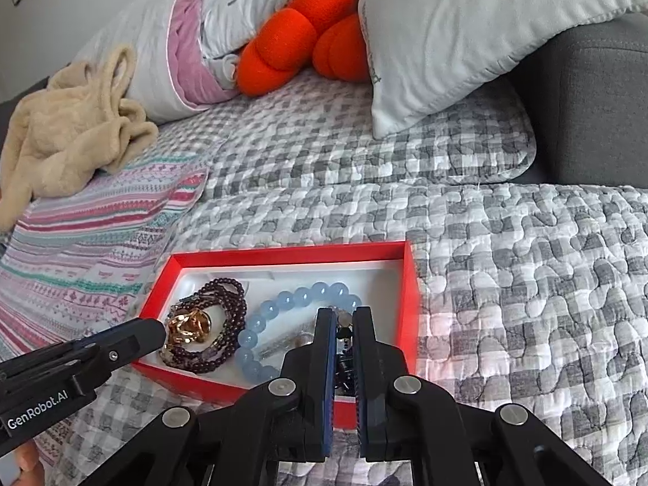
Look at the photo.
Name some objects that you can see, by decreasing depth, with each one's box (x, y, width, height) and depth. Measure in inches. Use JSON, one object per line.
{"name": "gold jewelry", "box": [167, 308, 45, 37], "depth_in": 8.0}
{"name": "red box", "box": [133, 242, 286, 187], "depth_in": 7.6}
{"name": "light blue bead bracelet", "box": [234, 282, 128, 101], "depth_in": 7.6}

